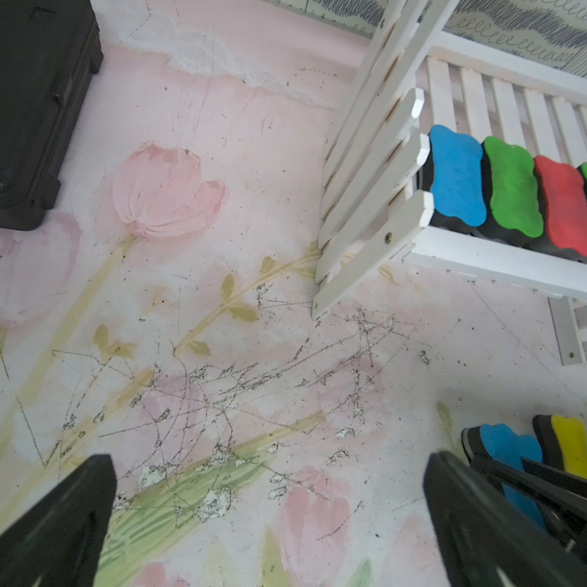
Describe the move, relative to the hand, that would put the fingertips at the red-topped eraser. 7.5 inches to the right, then 1.1 inches up, then 5.5 inches forward
